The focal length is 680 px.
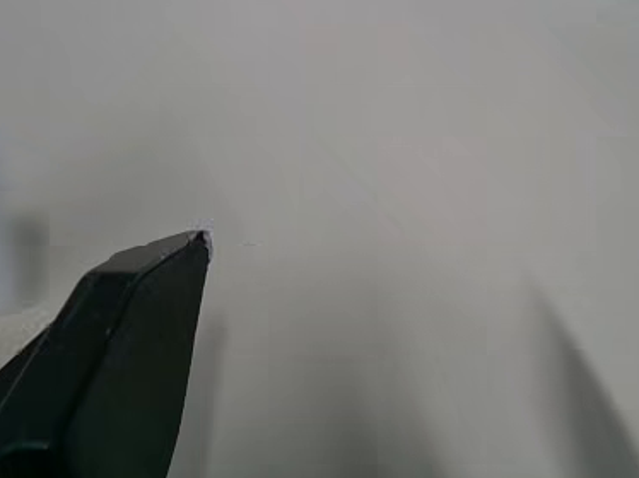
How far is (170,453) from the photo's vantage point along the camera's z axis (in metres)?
0.085

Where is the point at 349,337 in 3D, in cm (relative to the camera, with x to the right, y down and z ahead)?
(0.6, 2.0, 13.8)

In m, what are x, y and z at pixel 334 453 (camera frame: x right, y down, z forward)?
(0.003, 0.038, 0.121)

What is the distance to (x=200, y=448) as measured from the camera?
11.8 cm

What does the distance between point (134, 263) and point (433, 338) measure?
0.074 meters

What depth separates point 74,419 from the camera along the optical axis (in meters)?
0.063

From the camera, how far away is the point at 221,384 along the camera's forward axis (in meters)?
0.127

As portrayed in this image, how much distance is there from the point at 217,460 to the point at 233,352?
2.1cm

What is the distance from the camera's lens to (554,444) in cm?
12.6

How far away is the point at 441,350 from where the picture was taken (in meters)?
0.138

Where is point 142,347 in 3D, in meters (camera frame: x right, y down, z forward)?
(-0.020, 0.012, 0.077)

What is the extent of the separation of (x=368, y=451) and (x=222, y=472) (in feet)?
0.085

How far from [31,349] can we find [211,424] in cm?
5.5

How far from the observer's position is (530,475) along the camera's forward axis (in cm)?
12.1

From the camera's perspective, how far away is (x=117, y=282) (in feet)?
0.258

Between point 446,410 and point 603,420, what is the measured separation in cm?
3.2

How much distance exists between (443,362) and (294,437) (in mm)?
34

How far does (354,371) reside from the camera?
0.133m
